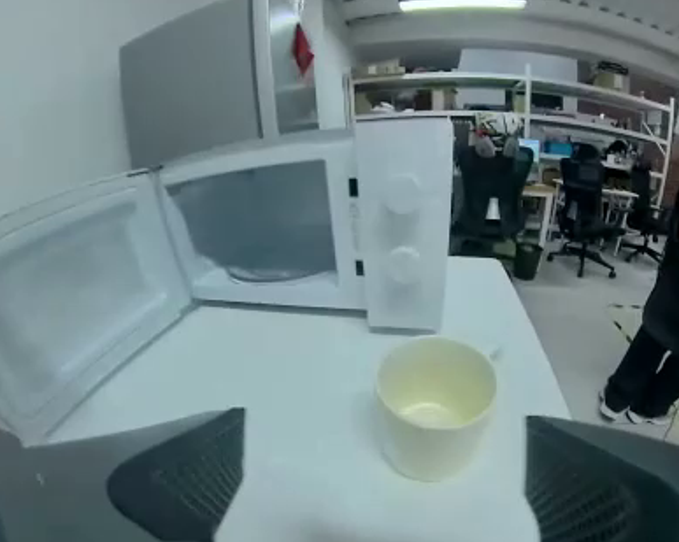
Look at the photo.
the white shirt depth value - No white shirt visible
distance from pixel (492, 120) to the cup @ (435, 404) - 1788 millimetres
